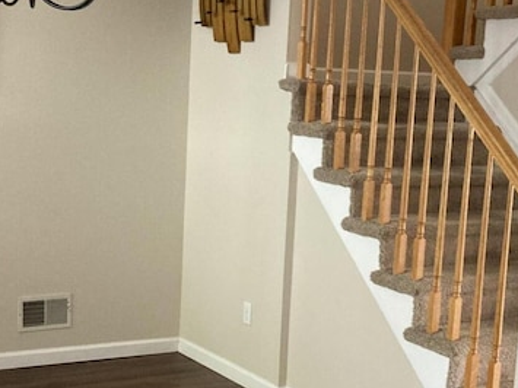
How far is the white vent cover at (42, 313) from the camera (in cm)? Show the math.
Edges: (19, 315), (72, 310)
Real span ≈ 27.6 cm
Span in the image = √((72 - 19)² + (315 - 310)²) = 53 px
Focal length ≈ 1000 px
Distance from the camera = focal length · real span / span in the image = 1000 · 27.6 / 53 = 520.8 cm
